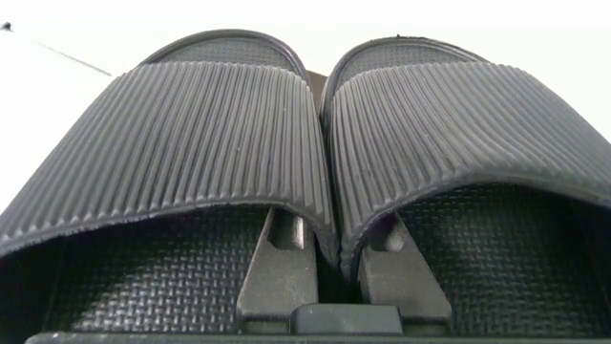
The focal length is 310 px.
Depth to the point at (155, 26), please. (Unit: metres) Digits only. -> 0.401
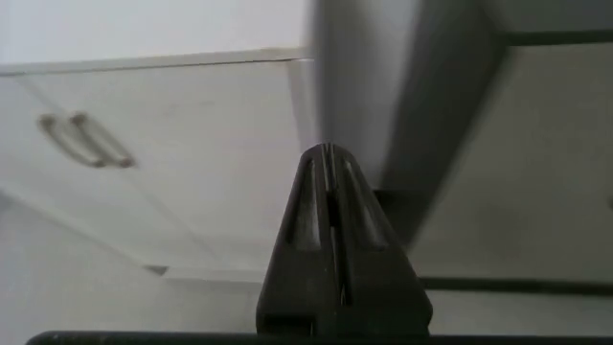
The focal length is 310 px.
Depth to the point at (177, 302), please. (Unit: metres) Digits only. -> 0.978
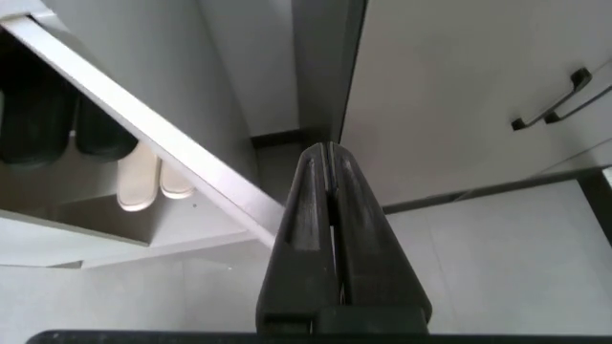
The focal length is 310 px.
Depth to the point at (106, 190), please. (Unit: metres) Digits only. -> 0.618
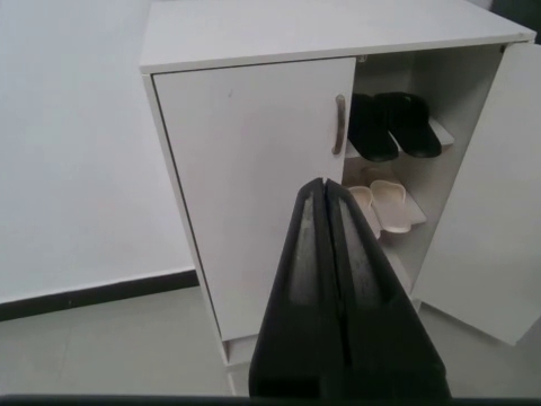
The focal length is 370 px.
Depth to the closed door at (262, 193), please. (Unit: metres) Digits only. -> 0.564
